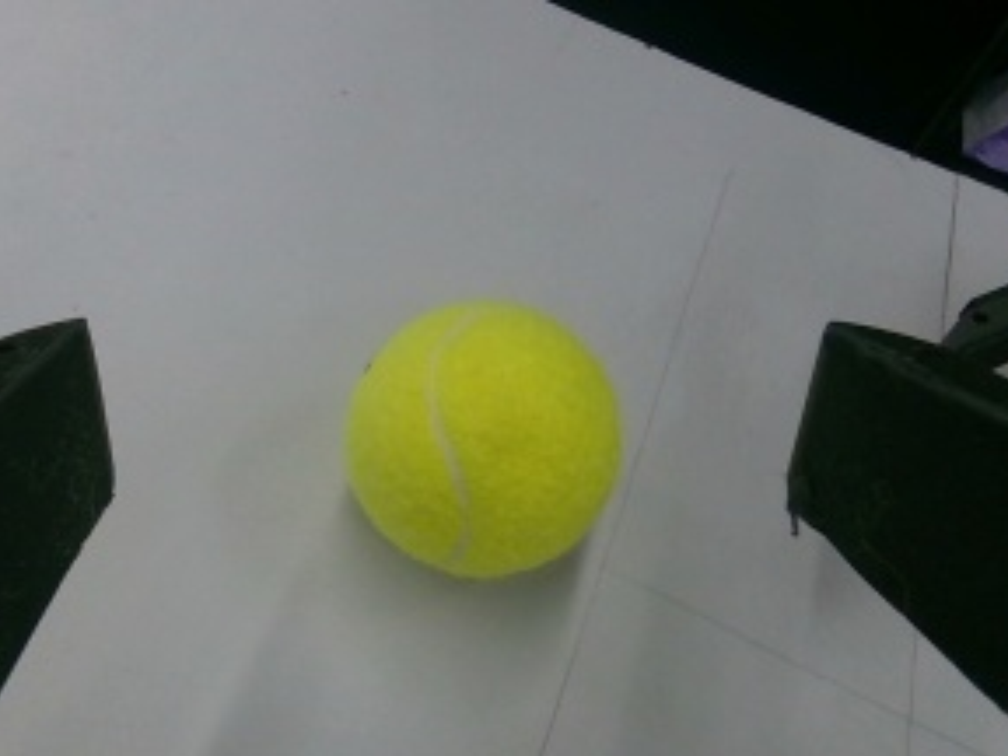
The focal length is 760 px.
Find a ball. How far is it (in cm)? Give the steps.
Pixel: (484, 435)
Edge pixels: (387, 343), (580, 536)
Apparent size = √((580 − 387)² + (536 − 343)²) = 273 px
Actual size ≈ 6.2 cm
Distance = focal length × actual size / apparent size = 760 × 6.2 / 273 = 17.3 cm
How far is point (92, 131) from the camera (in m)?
0.263
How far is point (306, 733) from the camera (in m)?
0.180
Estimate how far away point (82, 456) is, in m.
0.088
